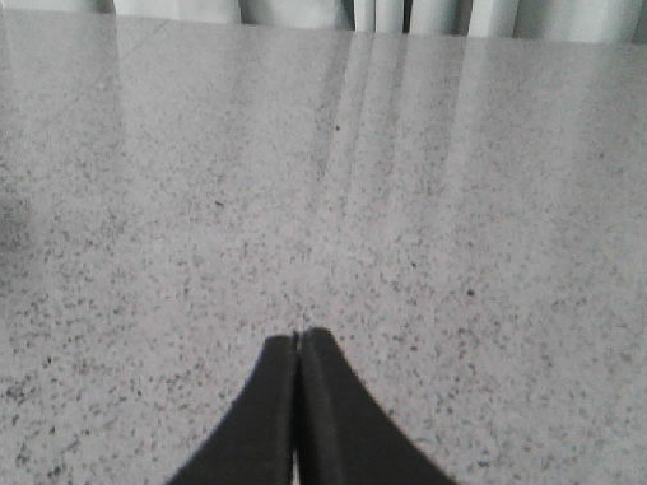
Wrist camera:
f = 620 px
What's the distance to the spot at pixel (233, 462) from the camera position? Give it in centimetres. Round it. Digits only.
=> 7
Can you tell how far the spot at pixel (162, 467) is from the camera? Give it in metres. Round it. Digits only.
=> 0.18
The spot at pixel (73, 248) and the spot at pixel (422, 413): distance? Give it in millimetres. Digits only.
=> 162
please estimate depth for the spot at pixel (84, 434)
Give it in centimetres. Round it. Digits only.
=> 19
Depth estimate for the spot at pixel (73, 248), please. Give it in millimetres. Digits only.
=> 267
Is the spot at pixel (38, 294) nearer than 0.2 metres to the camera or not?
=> no
